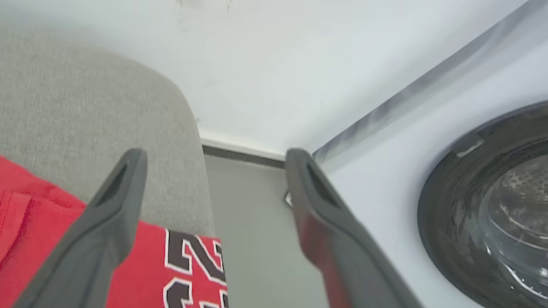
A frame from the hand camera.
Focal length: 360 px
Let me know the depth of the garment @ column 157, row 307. Depth: 0.228 meters.
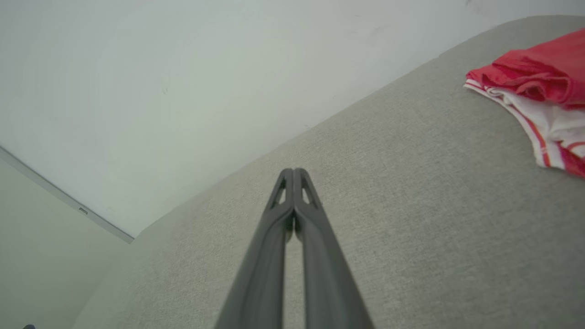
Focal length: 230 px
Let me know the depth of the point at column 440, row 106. Depth: 0.275 meters.
